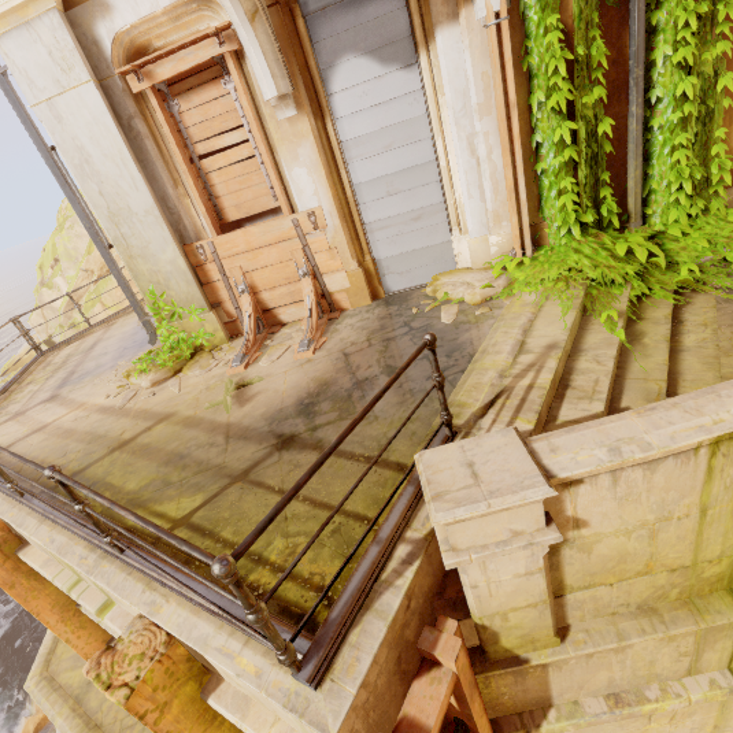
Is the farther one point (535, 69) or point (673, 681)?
point (535, 69)

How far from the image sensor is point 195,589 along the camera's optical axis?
2.94 m

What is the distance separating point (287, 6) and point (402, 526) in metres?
5.94

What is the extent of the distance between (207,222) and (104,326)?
6246 mm

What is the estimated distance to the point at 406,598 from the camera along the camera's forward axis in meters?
2.76

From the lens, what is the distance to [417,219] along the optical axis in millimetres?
6414

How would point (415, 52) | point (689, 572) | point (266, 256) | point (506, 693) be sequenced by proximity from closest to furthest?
point (689, 572) → point (506, 693) → point (415, 52) → point (266, 256)

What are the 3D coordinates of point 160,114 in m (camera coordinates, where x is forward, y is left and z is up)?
(5.87, 2.73, 3.34)

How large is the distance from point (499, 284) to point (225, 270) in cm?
409

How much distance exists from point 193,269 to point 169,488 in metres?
3.90

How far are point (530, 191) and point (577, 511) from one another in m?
4.62

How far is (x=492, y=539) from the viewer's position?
239 cm

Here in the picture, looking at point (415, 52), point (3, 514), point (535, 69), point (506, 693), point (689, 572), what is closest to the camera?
point (689, 572)

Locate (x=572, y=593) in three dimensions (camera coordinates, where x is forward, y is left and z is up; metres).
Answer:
(2.87, -1.35, -1.50)

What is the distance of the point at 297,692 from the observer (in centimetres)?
226

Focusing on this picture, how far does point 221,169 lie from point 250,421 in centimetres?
379

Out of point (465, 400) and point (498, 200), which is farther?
point (498, 200)

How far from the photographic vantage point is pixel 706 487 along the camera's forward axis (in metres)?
2.49

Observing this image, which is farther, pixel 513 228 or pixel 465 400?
pixel 513 228

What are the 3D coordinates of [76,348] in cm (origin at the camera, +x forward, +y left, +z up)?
(994, 667, 40)

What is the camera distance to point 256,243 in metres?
6.56

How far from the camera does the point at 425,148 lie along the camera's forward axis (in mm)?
5943

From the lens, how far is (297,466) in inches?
156
